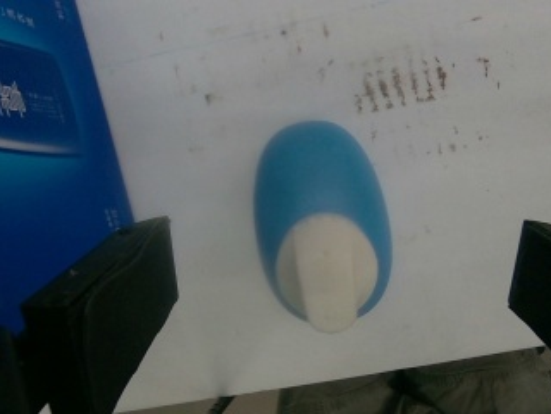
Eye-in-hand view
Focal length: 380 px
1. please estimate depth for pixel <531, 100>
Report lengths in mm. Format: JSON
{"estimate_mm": 274}
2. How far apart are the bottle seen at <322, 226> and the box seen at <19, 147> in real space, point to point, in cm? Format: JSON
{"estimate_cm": 18.4}
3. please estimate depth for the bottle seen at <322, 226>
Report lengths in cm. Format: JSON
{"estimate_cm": 12.0}
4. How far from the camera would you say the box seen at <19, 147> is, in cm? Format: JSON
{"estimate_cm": 21.3}
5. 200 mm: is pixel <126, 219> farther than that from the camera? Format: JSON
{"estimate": true}
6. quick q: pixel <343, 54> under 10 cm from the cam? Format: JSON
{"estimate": false}
